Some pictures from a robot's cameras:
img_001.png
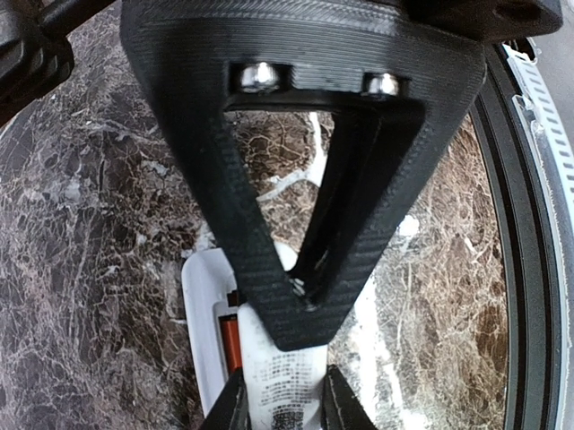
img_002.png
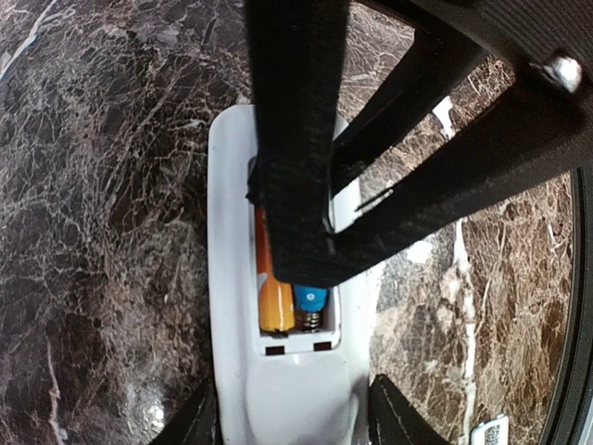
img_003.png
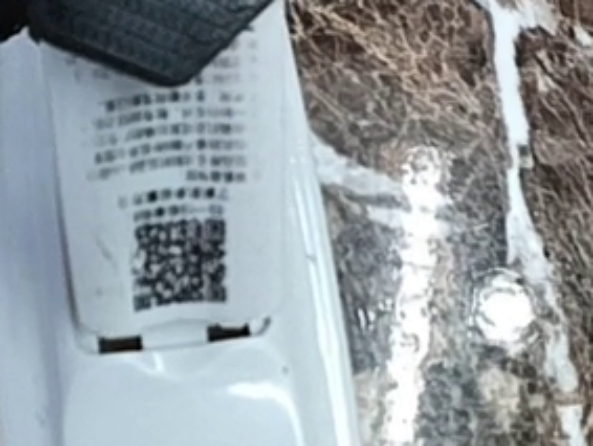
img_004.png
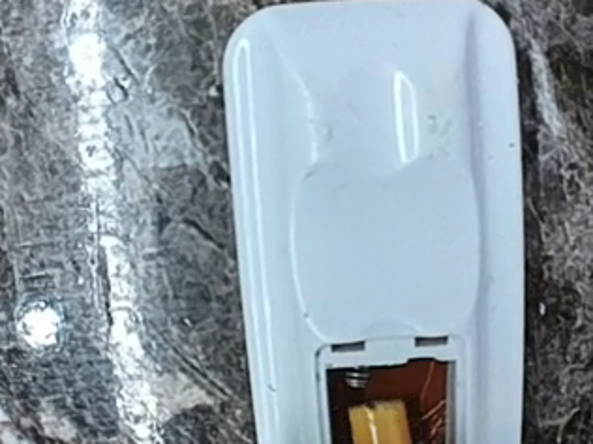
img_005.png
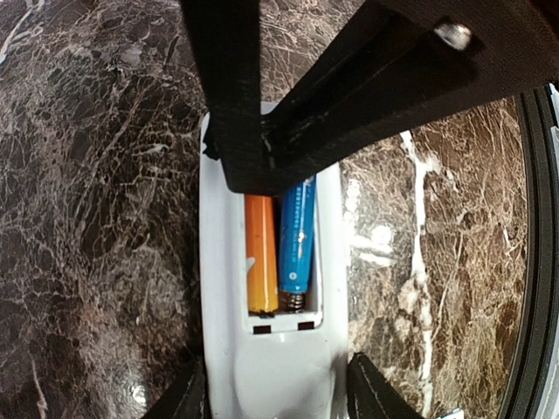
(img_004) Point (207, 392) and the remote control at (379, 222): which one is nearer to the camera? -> The remote control at (379, 222).
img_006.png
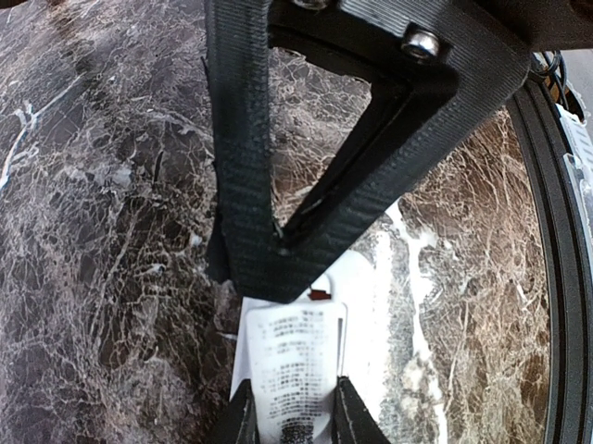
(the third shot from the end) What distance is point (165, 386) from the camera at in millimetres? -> Approximately 128 millimeters.
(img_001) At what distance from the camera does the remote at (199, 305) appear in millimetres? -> Approximately 113 millimeters.
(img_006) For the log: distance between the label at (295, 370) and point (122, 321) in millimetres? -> Approximately 80 millimeters.
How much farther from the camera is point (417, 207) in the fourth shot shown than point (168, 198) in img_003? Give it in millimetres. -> 29 millimeters.
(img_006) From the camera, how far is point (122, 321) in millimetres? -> Approximately 116 millimeters.
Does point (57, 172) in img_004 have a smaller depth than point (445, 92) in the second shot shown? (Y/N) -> N.
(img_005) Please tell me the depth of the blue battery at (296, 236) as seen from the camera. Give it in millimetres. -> Approximately 90 millimeters.
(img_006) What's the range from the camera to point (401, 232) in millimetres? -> Approximately 146 millimeters.
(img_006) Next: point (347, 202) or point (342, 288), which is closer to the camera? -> Point (347, 202).
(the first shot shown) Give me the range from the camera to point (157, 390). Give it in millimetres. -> Approximately 117 millimeters.
